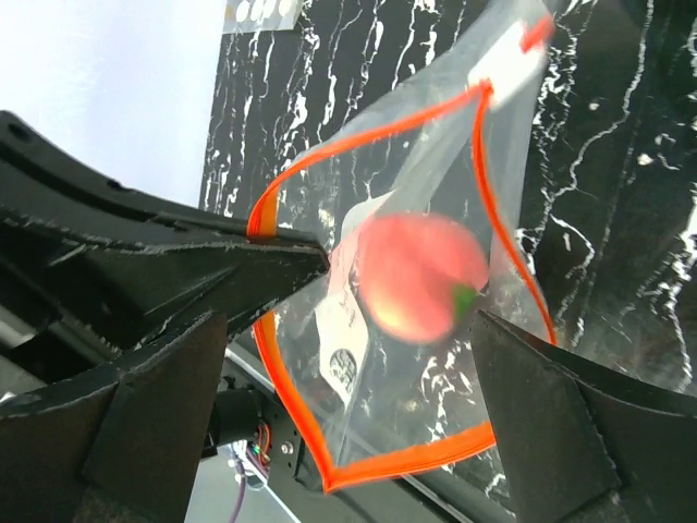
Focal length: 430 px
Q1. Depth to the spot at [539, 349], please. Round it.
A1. 10 centimetres

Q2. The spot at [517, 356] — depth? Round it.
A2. 11 centimetres

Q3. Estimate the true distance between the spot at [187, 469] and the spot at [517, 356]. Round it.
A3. 9 centimetres

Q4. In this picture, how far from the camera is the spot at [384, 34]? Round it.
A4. 41 centimetres

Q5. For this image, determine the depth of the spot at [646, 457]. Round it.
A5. 6 centimetres

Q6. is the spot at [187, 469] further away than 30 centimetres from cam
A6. no

